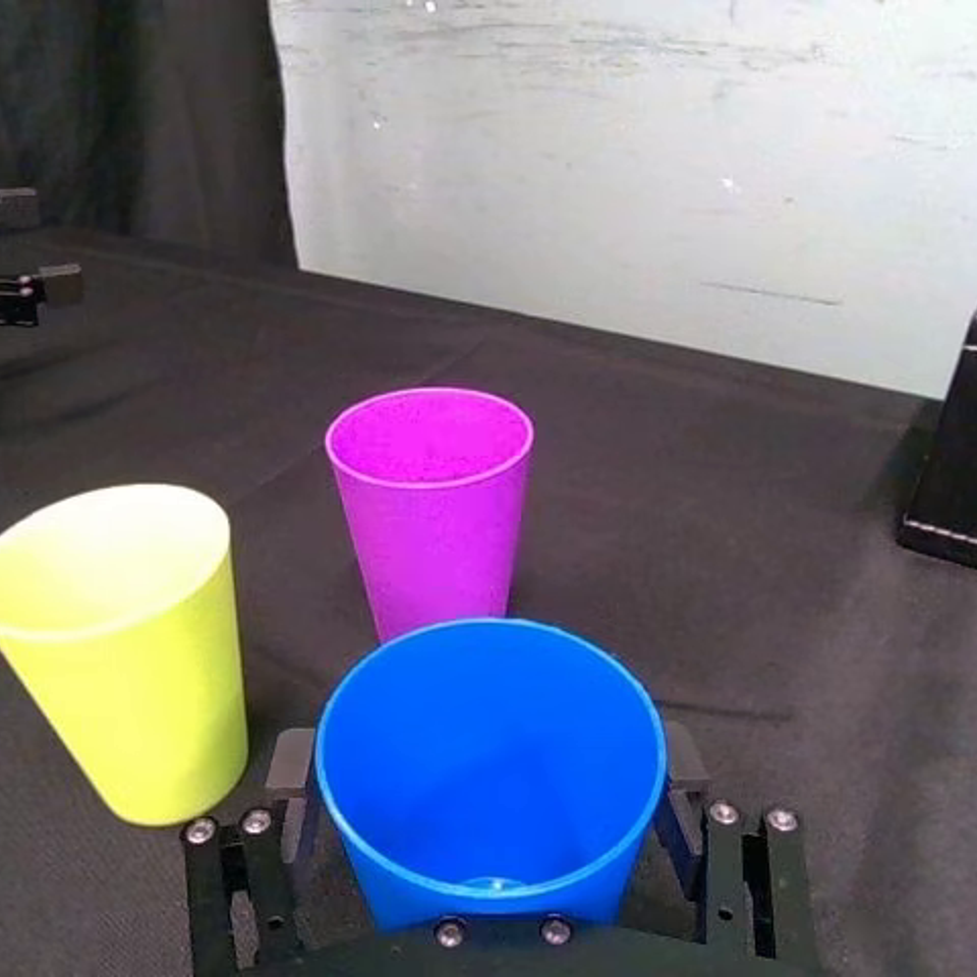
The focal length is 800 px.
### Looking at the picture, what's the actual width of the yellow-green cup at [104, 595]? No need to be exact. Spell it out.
five centimetres

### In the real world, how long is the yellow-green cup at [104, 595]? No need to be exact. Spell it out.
nine centimetres

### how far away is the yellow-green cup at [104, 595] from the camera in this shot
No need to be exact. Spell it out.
twenty-three centimetres

